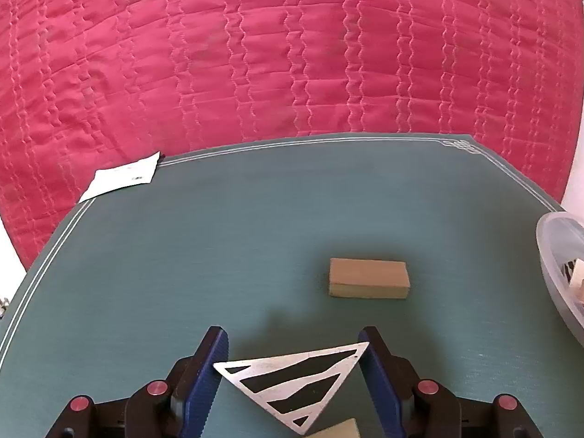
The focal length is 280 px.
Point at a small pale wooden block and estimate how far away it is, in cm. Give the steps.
Position in the image: (384, 279)
Opposite edges: (329, 277), (409, 281)
Apparent size = √((409 − 329)² + (281 − 277)²) = 80 px
Physical size ≈ 6.0 cm
Depth = focal length × physical size ÷ apparent size = 280 × 6.0 ÷ 80 = 21.0 cm
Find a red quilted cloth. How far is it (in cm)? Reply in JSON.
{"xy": [109, 51], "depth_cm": 33.2}
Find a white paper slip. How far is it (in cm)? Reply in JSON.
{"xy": [107, 179], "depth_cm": 41.9}
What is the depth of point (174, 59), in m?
0.374
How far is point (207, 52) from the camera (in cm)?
37.6
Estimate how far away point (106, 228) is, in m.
0.311
